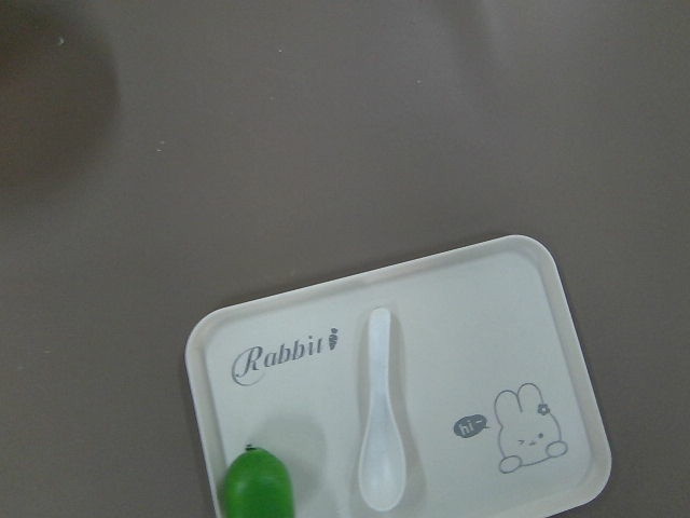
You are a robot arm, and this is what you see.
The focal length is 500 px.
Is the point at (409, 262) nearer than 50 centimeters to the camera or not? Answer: yes
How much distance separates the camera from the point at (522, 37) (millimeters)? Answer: approx. 458 millimeters
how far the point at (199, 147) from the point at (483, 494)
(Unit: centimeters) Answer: approx. 36 centimeters
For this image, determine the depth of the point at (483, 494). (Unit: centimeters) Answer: approx. 39 centimeters
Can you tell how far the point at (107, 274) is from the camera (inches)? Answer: approx. 15 inches
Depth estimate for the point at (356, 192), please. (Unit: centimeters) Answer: approx. 42 centimeters
